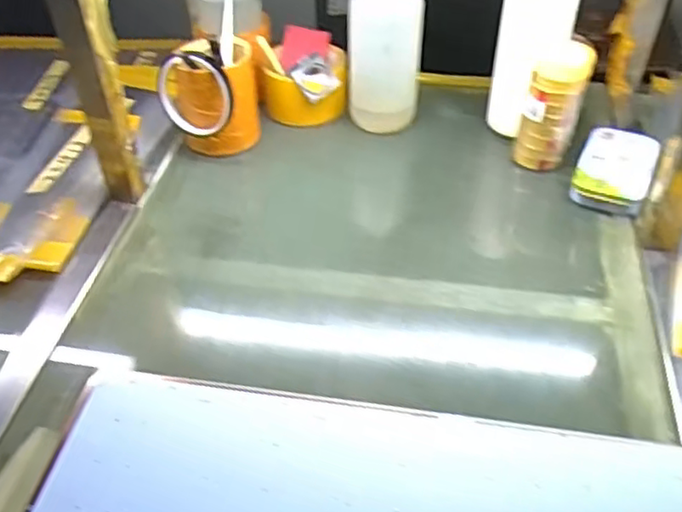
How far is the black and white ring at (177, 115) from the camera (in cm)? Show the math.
Edges: (194, 51), (194, 136)
True size ≈ 8.8 cm
Size in pixels = 136 − 51 = 85 px
Focal length ≈ 670 px
Distance = focal length × true size ÷ size in pixels = 670 × 8.8 ÷ 85 = 69.4 cm
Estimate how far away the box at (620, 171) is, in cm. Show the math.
Edges: (628, 128), (604, 212)
True size ≈ 8.5 cm
Size in pixels = √((628 − 604)² + (212 − 128)²) = 87 px
Distance = focal length × true size ÷ size in pixels = 670 × 8.5 ÷ 87 = 65.5 cm
